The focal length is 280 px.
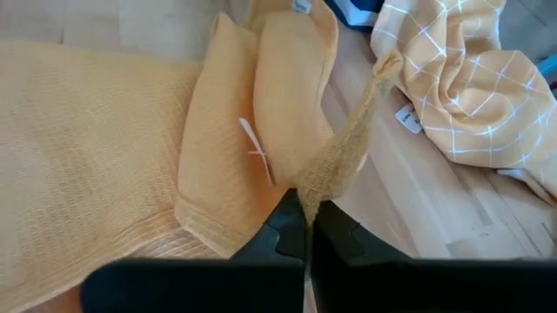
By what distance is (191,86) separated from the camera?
24.2 centimetres

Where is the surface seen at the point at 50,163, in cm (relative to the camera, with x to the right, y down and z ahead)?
(-14.8, 0.4, 18.2)

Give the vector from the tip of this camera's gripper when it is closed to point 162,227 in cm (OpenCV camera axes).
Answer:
(-8.2, 2.6, 6.7)

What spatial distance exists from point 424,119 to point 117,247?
1.063ft

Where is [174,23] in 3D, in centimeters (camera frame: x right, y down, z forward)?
(-11.1, -14.4, 30.4)

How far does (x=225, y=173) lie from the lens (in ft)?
0.616

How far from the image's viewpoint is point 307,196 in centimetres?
9.5

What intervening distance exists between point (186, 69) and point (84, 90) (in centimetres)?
8.2

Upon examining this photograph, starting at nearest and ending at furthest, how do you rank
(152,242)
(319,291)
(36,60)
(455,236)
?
(319,291)
(152,242)
(36,60)
(455,236)

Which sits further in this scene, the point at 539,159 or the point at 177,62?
the point at 539,159

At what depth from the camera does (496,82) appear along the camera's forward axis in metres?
0.327

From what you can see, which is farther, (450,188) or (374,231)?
(450,188)

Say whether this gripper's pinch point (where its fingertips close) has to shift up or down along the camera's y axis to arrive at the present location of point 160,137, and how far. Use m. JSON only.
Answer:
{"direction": "up", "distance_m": 0.033}

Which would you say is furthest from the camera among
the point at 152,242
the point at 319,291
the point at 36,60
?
the point at 36,60

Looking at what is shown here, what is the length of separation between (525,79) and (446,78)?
10.1 cm

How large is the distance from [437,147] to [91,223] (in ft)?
1.192

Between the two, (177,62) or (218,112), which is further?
(177,62)

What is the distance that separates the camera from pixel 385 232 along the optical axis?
0.255 m

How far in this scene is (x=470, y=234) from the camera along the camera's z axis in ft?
0.955

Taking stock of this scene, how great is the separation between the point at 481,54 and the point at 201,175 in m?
0.363

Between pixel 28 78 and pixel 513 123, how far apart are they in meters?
0.443

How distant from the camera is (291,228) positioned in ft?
0.235

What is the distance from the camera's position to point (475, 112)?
29.5cm

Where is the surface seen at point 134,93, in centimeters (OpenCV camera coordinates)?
(-11.4, -5.1, 22.4)

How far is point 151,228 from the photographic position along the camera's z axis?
175 millimetres

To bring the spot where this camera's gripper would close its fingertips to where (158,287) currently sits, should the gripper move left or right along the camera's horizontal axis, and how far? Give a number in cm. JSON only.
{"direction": "left", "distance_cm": 2.5}

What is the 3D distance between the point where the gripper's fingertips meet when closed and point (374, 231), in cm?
16.9
